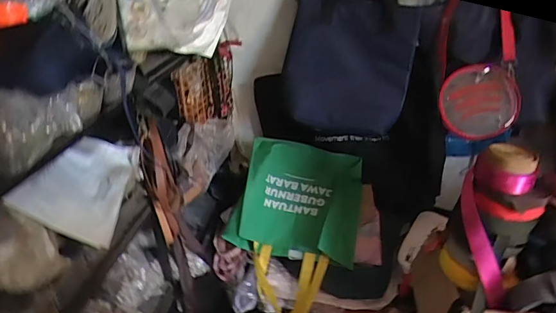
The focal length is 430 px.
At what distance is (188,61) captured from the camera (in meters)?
1.093

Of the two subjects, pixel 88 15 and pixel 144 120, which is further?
pixel 144 120

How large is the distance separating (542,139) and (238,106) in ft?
3.001

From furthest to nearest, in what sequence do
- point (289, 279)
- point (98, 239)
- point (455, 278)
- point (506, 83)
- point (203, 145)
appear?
1. point (289, 279)
2. point (506, 83)
3. point (203, 145)
4. point (455, 278)
5. point (98, 239)

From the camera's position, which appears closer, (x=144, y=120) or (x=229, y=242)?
(x=144, y=120)

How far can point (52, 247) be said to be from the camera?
64.6 centimetres

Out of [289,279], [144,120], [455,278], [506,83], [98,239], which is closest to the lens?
[98,239]

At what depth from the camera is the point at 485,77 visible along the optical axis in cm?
118.7

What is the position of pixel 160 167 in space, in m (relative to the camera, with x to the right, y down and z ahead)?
(-0.252, 0.024, 0.911)

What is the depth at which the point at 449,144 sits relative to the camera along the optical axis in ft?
4.638

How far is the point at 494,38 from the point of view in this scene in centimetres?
118.5

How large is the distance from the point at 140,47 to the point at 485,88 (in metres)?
0.921

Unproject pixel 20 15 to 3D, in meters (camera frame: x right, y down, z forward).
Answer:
(-0.332, -0.182, 0.549)

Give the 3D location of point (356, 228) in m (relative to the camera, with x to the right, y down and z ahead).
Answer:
(0.249, 0.227, 1.350)

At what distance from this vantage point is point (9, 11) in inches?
21.50

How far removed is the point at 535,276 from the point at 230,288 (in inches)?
35.60

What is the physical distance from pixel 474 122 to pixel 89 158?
988 mm

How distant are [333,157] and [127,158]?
0.691m

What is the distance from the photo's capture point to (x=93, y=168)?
32.59 inches

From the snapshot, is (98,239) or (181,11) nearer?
(98,239)

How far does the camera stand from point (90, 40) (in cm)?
55.4

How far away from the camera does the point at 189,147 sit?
1047 mm

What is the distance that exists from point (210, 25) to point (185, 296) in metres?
0.693
